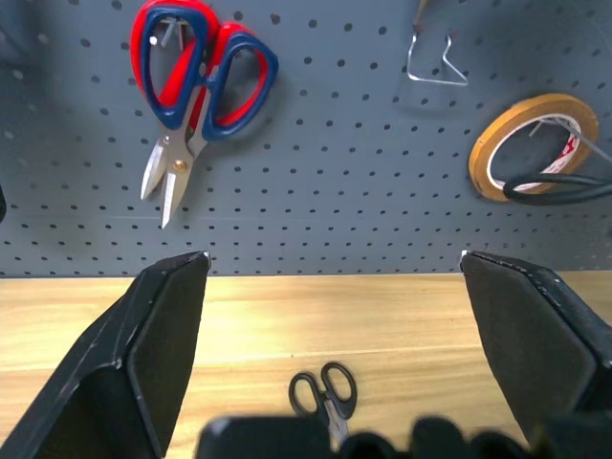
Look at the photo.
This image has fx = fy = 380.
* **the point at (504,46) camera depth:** 265 mm
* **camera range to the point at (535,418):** 73 mm
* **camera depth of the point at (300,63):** 260 mm
